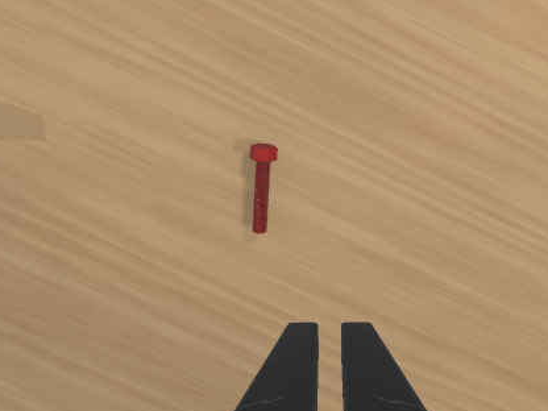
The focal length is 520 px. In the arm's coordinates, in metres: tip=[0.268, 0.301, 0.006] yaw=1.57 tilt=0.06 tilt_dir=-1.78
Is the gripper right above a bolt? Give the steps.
Bolt: at (262, 183)
Spot straight below the gripper: (342, 187)
Error right in the picture ≈ -0.031 m
Error up in the picture ≈ 0.003 m
Picture right, in the arm's axes = (cos(yaw), sin(yaw)) = (cos(1.57), sin(1.57)) = (0.001, 1.000)
Picture up, in the arm's axes = (-sin(yaw), cos(yaw)) = (-1.000, 0.001)
Move = error right × picture right + error up × picture up = -0.031 × (0.001, 1.000) + 0.003 × (-1.000, 0.001) = (-0.003, -0.031) m
New position = tip + move = (0.268, 0.301) + (-0.003, -0.031) = (0.265, 0.270) m
Length of the move = √((-0.003)² + (-0.031)²) = 0.031 m
Lined up (within 0.02 m)? 0.031 ≥ 0.02, so no
